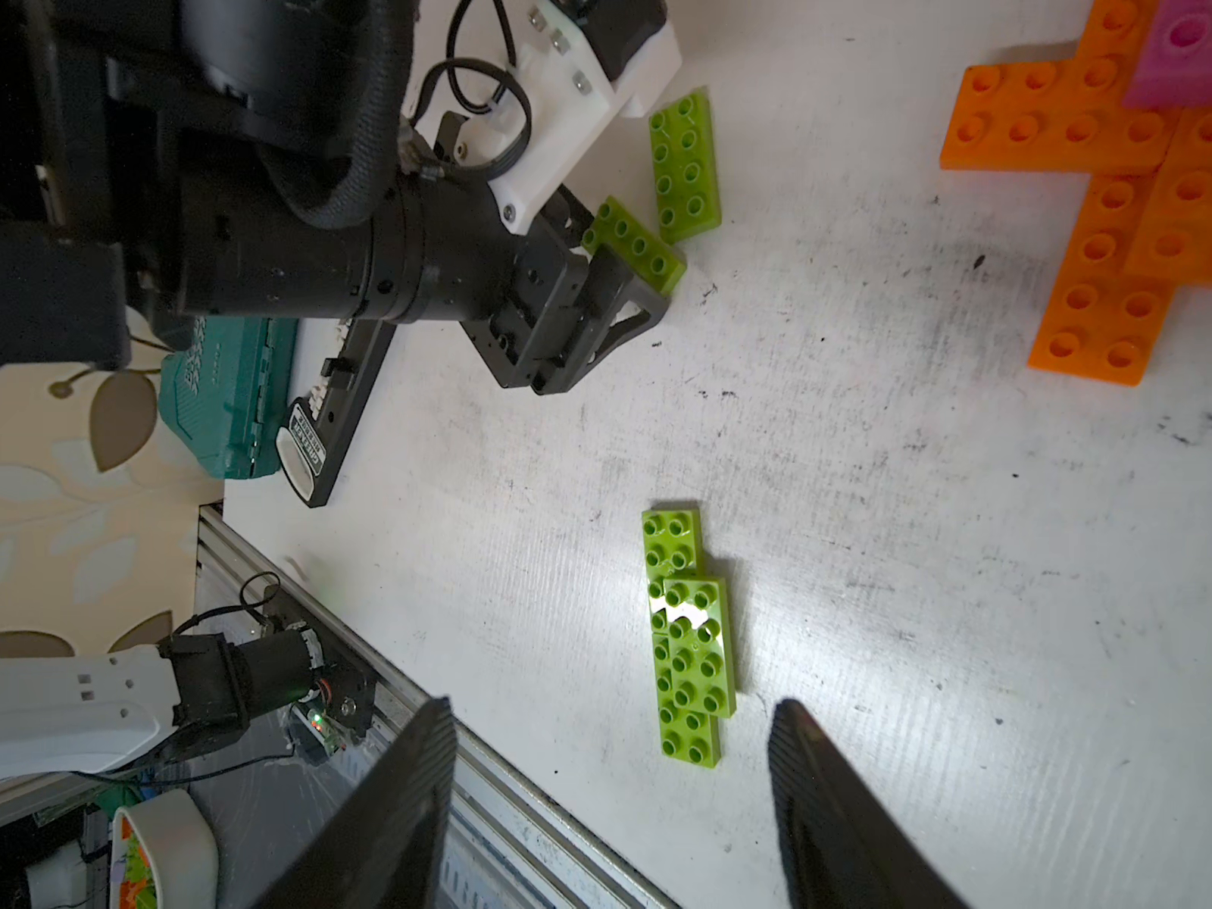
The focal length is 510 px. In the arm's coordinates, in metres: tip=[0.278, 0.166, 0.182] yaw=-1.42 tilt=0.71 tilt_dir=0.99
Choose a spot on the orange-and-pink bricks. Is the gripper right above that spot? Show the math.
Orange-and-pink bricks: pixel (1195, 204)
Where the gripper would land: (813, 554)
Error right in the image ≈ 0.116 m
Error up in the image ≈ 0.120 m
Image right, in the arm's axes = (cos(yaw), sin(yaw)) = (cos(-1.42), sin(-1.42)) = (0.150, -0.989)
Image up, in the arm's axes = (-sin(yaw), cos(yaw)) = (0.989, 0.150)
Move = error right · image right + error up · image up = 0.116 · (0.150, -0.989) + 0.120 · (0.989, 0.150) = (0.136, -0.097) m
New position = tip + move = (0.278, 0.166) + (0.136, -0.097) = (0.414, 0.069) m
Length of the move = √(0.136² + (-0.097)²) = 0.167 m
Lined up (within 0.02 m)? 0.167 ≥ 0.02, so no
